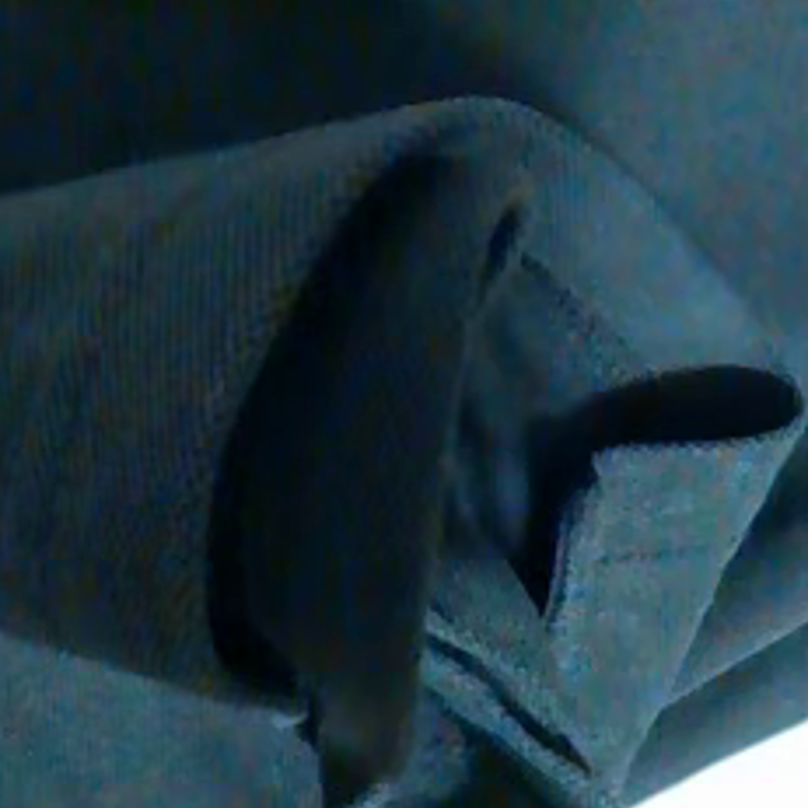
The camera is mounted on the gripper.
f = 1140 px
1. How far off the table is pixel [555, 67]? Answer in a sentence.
Measured up from the table, pixel [555, 67] is at 22 mm.
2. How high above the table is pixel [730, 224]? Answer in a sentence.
Measured up from the table, pixel [730, 224] is at 25 mm.
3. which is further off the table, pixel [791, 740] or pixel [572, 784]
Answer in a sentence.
Of pixel [791, 740] and pixel [572, 784], pixel [572, 784] is higher.
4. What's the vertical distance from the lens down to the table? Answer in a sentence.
The camera is 165 mm above the table.
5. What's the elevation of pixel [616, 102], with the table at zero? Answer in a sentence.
Pixel [616, 102] is 24 mm above the table.
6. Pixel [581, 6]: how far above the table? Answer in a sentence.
Relative to the table, the height of pixel [581, 6] is 23 mm.
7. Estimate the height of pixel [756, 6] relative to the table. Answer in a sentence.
Pixel [756, 6] is 25 mm above the table.
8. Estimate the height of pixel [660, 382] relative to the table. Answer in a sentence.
Measured up from the table, pixel [660, 382] is at 33 mm.
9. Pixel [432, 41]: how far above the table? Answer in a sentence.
Pixel [432, 41] is 18 mm above the table.
